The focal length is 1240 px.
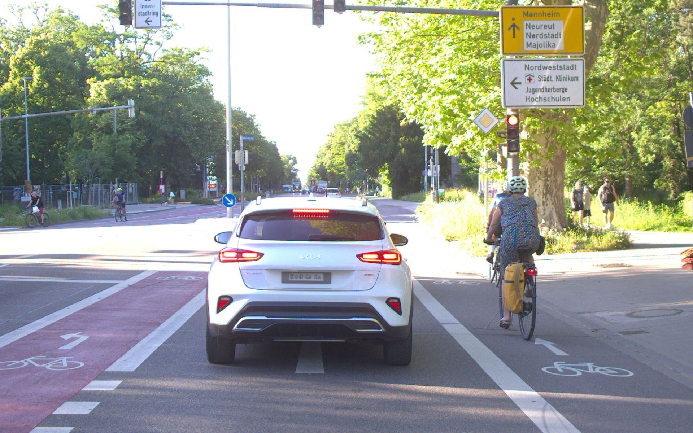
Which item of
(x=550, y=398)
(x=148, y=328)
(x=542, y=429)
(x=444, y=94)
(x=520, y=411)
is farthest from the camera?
(x=444, y=94)

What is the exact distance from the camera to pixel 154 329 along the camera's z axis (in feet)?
45.1

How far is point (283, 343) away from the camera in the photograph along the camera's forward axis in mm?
10486

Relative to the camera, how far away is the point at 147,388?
965cm

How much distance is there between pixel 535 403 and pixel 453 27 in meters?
21.8

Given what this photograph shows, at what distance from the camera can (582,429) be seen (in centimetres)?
828

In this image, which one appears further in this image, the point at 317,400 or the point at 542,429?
the point at 317,400

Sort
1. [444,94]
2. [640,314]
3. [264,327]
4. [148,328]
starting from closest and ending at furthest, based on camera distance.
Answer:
1. [264,327]
2. [148,328]
3. [640,314]
4. [444,94]

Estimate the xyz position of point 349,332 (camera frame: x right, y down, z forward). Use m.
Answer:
(0.05, 0.99, 10.24)

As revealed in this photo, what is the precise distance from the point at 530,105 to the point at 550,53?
119cm

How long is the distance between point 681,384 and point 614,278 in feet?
35.0

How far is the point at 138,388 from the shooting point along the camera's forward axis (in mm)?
9632

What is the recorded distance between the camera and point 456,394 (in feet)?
31.5

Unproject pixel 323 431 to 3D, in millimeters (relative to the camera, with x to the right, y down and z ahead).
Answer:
(-135, 1402, 7947)

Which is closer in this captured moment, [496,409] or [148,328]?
[496,409]

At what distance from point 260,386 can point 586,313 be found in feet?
23.5

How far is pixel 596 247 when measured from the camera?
28.8 meters

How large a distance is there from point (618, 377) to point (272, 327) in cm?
303

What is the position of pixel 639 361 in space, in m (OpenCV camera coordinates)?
(2.82, 1.41, 11.82)

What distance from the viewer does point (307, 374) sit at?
10529 millimetres

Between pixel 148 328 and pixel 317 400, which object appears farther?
pixel 148 328

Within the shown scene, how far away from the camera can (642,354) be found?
40.2ft

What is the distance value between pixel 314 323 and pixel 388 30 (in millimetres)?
22851
